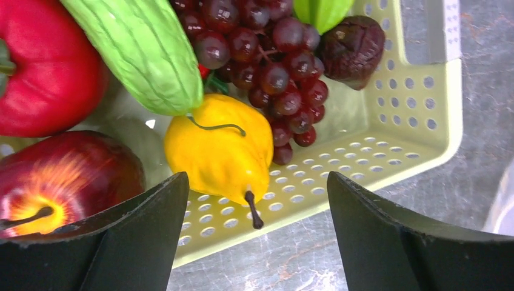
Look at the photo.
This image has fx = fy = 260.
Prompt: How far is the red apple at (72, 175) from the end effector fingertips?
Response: 9.2 cm

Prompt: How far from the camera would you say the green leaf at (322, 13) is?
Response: 17.7 cm

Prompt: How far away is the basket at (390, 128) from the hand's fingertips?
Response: 13.6 cm

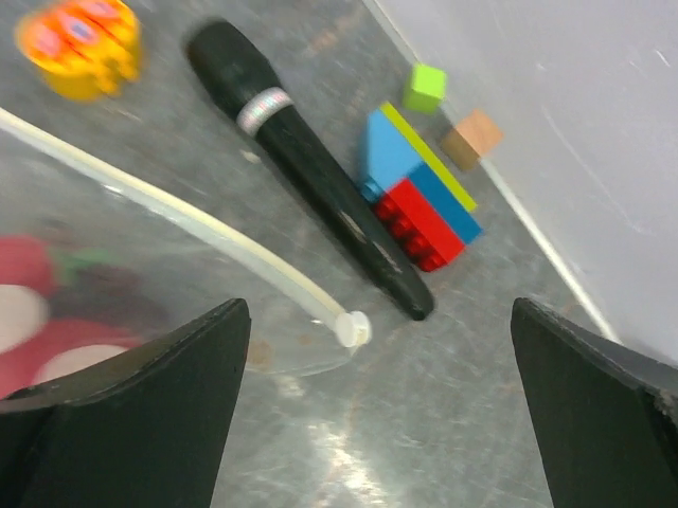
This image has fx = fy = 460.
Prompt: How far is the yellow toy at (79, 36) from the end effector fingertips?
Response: 25.7 cm

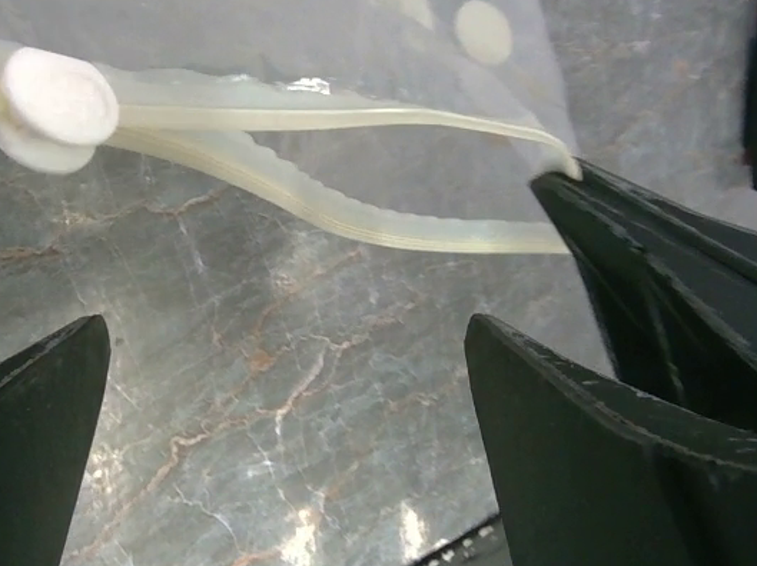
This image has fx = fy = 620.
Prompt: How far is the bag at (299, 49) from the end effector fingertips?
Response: 14.1 cm

